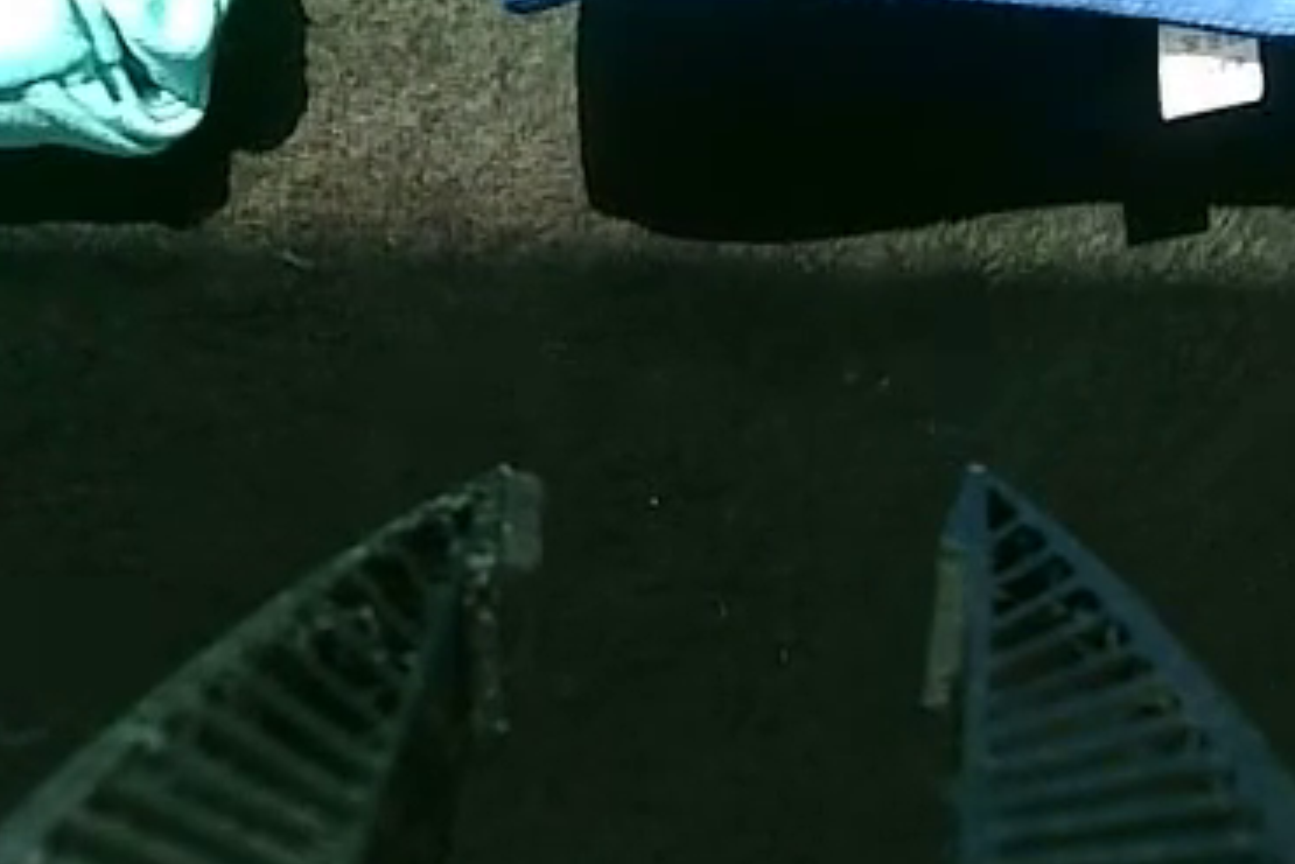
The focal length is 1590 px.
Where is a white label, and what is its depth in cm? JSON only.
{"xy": [1202, 75], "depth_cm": 21.5}
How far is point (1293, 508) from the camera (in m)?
0.256
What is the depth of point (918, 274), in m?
0.250
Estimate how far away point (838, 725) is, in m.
0.253
